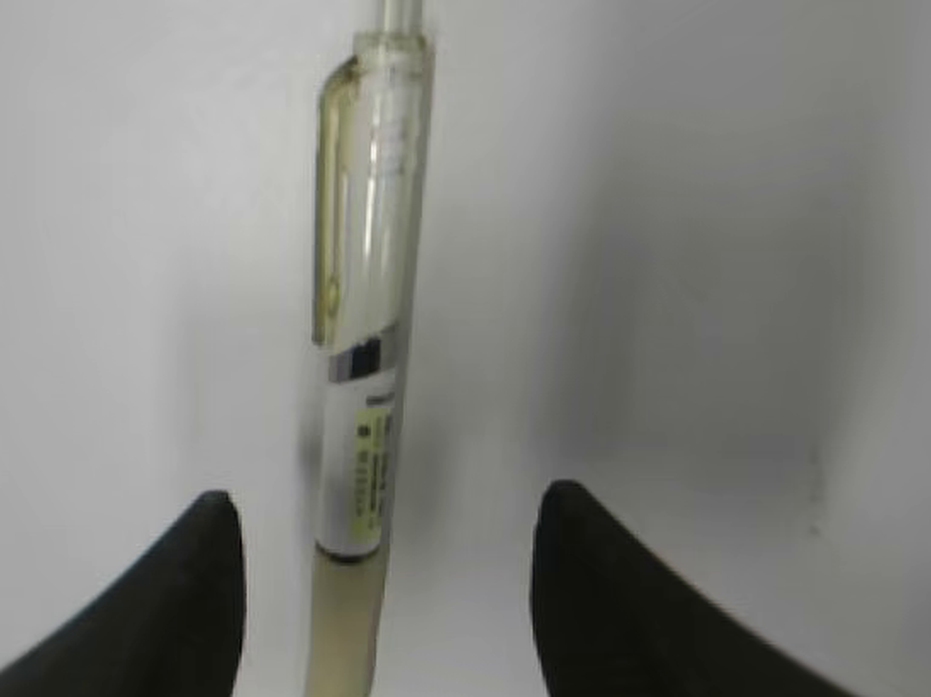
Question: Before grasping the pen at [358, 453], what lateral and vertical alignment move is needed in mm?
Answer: left: 5 millimeters, then up: 5 millimeters

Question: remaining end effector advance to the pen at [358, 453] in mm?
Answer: approximately 20 millimeters

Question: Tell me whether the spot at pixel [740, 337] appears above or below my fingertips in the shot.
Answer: above

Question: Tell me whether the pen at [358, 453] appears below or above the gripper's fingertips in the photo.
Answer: above

